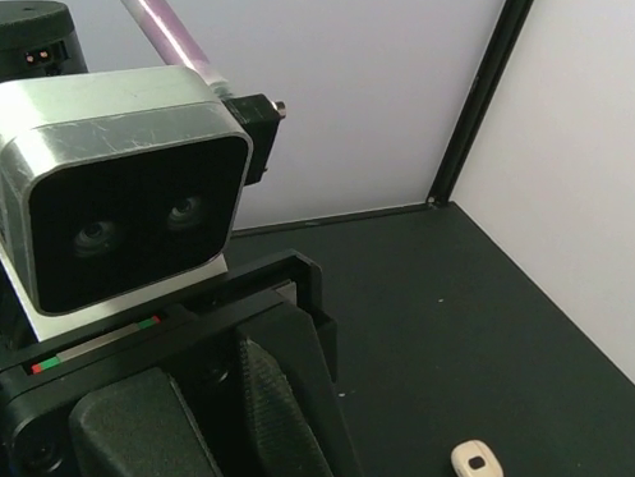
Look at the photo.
> How far is the point at (217, 179) away from the point at (598, 105) in m? Just the number.
0.743
> The point at (162, 458) or the point at (53, 22): which one is farther away from the camera?
point at (53, 22)
> Please identify which of the point at (217, 179) and the point at (285, 165) is nearest the camera.
point at (217, 179)
> distance from camera to the point at (598, 105) in m? Just the number.
0.716
> Which one is more in the foreground, the point at (150, 439) or the point at (585, 394)?
point at (150, 439)
